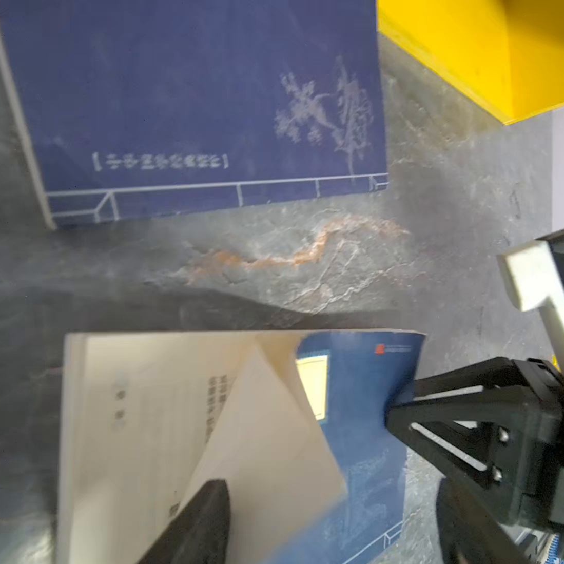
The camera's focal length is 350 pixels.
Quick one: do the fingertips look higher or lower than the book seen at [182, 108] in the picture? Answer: lower
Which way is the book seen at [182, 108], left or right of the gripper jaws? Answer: left
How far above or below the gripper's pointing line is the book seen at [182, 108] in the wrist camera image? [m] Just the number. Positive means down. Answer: -0.091
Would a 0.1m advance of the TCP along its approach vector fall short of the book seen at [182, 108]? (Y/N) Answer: N
